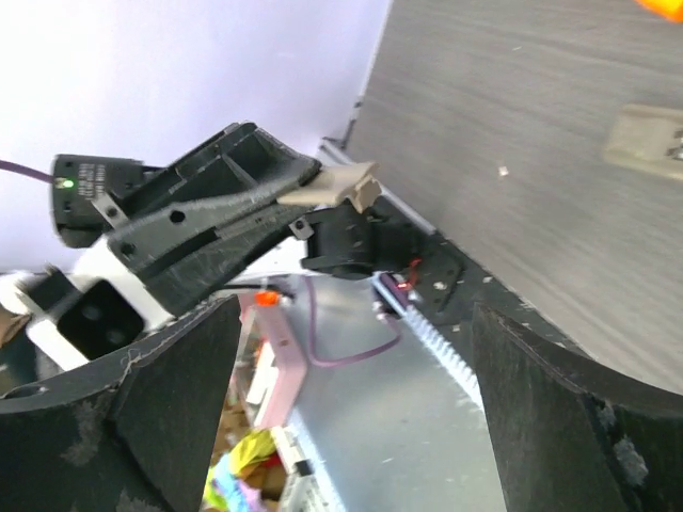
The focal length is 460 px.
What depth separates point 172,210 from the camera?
0.23 m

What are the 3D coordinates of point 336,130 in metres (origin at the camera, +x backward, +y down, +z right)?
(-0.813, -0.220, -0.007)

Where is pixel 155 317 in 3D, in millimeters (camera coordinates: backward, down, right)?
(-263, 34, -104)

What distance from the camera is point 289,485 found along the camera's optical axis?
84.4cm

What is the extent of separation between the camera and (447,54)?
558 mm

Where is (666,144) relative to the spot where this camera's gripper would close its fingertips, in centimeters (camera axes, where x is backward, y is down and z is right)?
(-17.4, -9.9, 23.3)

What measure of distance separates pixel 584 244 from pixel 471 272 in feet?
0.45

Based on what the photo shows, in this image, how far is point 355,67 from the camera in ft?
2.50

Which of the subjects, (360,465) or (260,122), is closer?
(360,465)

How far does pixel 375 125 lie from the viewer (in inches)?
27.08

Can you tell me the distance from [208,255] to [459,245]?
35.6cm

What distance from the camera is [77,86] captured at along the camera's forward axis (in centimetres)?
61.9

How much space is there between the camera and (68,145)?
2.146 ft

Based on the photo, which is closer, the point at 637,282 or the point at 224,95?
the point at 637,282

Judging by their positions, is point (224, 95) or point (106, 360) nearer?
point (106, 360)

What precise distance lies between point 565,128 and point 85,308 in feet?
1.34

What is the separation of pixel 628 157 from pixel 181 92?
0.58 meters

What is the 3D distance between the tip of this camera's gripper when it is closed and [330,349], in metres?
0.65

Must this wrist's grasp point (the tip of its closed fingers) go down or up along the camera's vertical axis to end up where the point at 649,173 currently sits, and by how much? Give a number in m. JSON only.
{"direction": "up", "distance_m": 0.083}

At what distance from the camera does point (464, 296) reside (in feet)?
1.70

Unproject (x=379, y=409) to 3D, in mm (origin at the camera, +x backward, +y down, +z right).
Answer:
(-652, 217, 55)

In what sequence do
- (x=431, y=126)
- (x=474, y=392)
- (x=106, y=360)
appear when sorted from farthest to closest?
(x=431, y=126), (x=474, y=392), (x=106, y=360)

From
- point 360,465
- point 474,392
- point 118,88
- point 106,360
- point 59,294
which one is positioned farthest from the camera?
point 360,465

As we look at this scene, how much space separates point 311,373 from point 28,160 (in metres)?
0.54

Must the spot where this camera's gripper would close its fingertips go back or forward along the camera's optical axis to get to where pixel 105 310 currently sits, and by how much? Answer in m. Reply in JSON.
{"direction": "forward", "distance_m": 0.104}

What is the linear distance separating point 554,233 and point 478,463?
0.855 ft

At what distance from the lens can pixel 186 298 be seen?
252mm
